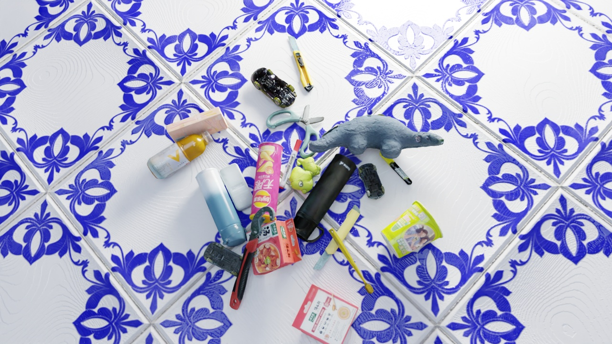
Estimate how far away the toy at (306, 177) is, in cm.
120.4
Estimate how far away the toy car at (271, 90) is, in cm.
130.3
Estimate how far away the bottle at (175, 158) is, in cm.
123.1
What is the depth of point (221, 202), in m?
1.136
